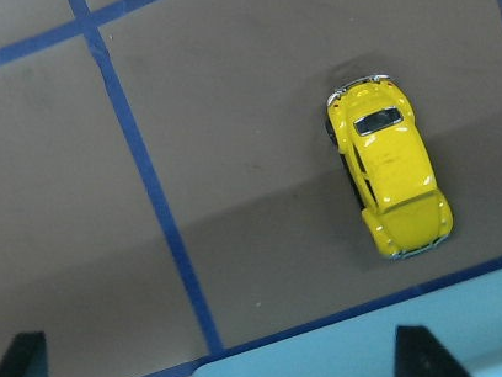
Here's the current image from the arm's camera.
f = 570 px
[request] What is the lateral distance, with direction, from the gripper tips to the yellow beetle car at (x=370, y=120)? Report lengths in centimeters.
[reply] right: 10.1 centimetres
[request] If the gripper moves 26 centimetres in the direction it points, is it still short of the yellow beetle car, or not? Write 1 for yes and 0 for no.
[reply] 0
